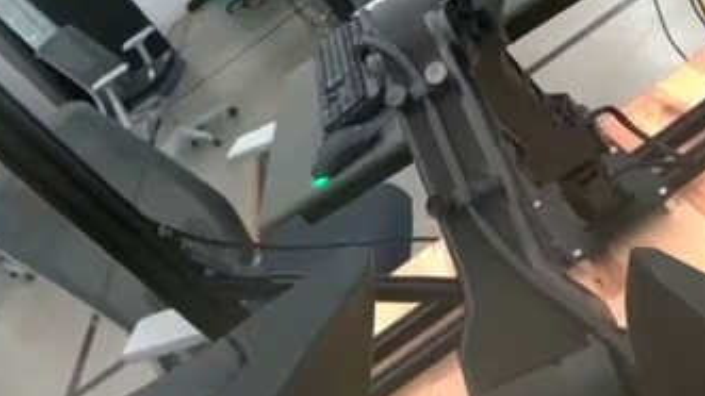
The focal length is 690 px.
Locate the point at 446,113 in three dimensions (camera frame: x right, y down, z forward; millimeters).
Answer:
(48, -43, 346)

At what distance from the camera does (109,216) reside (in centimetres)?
61.7

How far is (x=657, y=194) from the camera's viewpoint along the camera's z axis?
673 millimetres

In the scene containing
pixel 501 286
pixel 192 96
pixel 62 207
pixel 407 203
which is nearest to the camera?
pixel 501 286

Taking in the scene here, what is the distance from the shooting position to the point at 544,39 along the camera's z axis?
3082mm

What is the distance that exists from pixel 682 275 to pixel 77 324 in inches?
169.77

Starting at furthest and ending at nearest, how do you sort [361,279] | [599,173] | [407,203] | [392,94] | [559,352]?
[407,203]
[599,173]
[392,94]
[559,352]
[361,279]

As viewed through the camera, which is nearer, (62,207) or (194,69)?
(62,207)

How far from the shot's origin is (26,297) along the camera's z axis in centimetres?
505.9

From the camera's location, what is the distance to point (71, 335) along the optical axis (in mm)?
4000

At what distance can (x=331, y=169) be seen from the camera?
1067 mm

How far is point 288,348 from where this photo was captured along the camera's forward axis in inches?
2.85

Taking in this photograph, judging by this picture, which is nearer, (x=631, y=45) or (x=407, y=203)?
(x=407, y=203)

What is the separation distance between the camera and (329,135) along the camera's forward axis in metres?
1.13

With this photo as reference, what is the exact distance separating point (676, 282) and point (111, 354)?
12.164 feet

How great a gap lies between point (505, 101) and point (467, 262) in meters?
0.26

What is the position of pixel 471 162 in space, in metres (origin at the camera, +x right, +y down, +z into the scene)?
(0.059, -0.017, 0.330)

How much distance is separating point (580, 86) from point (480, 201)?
249.0cm

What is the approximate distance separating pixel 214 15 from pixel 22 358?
300.1 centimetres

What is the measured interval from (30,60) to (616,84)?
3.96 m

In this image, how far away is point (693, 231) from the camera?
63.6 cm

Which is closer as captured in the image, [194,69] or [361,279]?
[361,279]

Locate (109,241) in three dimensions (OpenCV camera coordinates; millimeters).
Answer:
(-205, 36, 623)
